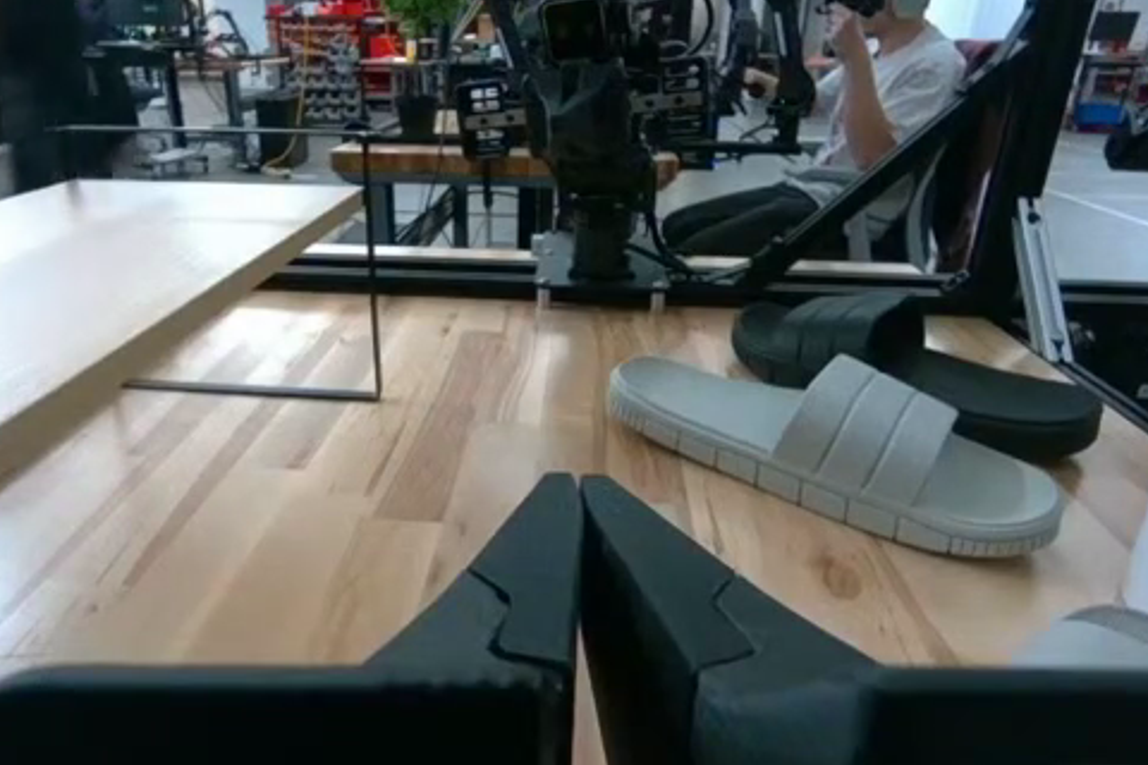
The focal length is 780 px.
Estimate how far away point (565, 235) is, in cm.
84.7
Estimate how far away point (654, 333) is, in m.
0.68
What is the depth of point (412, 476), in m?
0.46
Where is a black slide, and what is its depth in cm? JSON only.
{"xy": [1032, 417], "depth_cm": 47.7}
